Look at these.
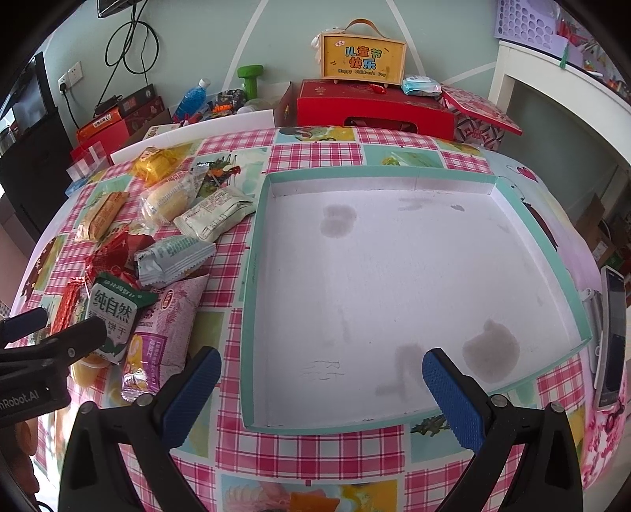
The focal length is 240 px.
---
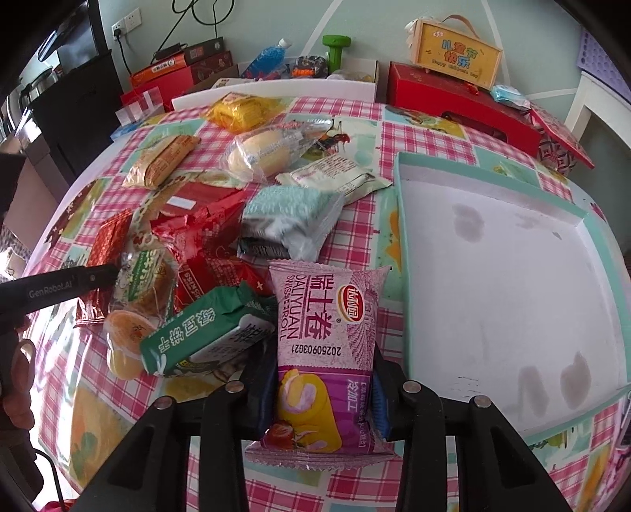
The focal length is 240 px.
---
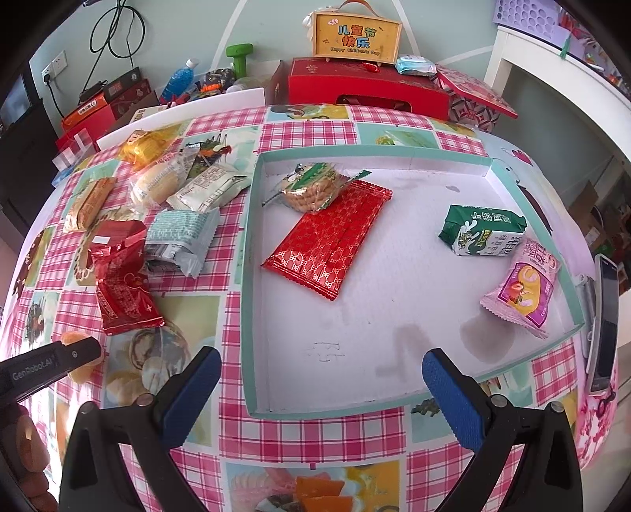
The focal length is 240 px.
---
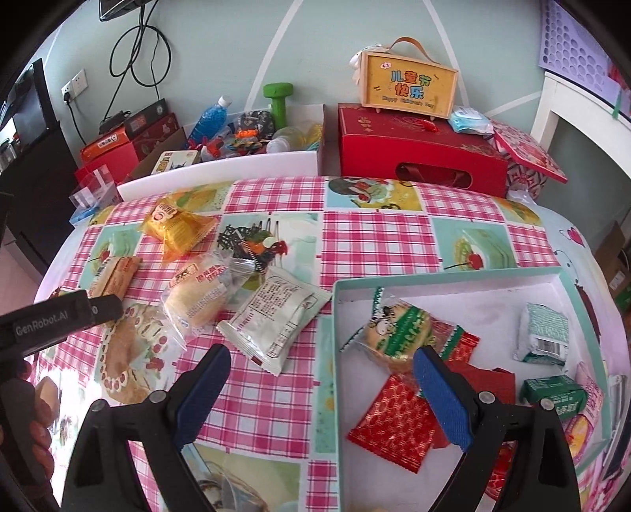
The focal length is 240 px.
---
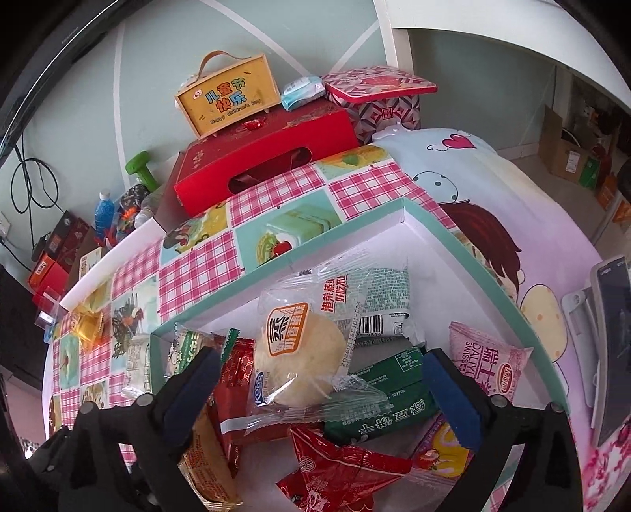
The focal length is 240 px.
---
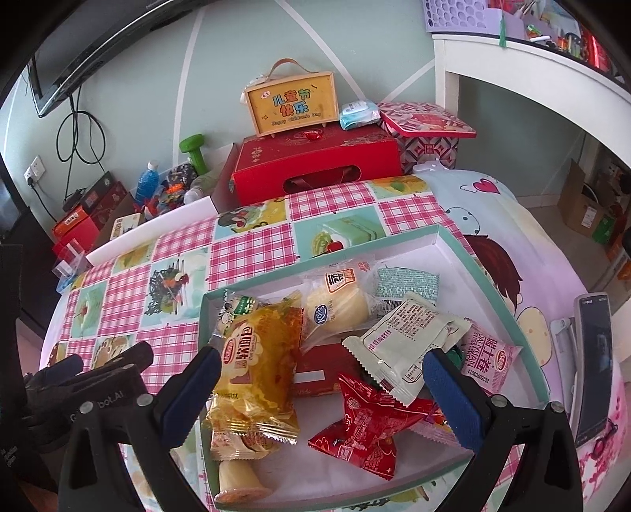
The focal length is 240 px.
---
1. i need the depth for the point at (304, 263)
Somewhere near 0.258 m.
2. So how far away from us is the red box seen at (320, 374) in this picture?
The camera is 0.177 m from the red box seen at (320, 374).
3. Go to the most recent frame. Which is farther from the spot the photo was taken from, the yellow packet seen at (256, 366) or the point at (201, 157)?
Probably the point at (201, 157).
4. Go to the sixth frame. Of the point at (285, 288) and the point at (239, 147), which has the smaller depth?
It looks like the point at (285, 288) is nearer.
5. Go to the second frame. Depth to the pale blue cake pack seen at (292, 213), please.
The camera is 0.153 m from the pale blue cake pack seen at (292, 213).
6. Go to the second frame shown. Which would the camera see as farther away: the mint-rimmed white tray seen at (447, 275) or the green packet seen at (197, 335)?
The mint-rimmed white tray is the more distant one.
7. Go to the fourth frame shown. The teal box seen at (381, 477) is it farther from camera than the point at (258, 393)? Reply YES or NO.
NO
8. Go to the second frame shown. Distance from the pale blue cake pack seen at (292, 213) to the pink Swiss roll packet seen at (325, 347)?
approx 0.094 m
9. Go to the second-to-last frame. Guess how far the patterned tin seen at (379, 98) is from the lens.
Close to 0.325 m.
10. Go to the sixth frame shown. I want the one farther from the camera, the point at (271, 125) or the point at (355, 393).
the point at (271, 125)
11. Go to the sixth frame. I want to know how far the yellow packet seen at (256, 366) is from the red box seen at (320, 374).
It's about 0.062 m.
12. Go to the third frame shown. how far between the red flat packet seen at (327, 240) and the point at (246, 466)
Around 0.173 m.
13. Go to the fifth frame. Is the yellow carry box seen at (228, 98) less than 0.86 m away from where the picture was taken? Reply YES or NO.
YES
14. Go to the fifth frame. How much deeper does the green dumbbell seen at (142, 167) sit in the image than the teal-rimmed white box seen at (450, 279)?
Just about 0.266 m.
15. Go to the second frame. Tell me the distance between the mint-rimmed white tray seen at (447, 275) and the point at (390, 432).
Somewhere around 0.127 m.
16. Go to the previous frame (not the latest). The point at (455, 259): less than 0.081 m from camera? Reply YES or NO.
NO
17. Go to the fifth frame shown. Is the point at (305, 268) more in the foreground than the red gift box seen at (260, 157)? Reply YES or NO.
YES
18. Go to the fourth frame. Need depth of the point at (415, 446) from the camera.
It's roughly 0.130 m from the lens.
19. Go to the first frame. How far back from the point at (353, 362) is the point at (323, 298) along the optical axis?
0.027 m.
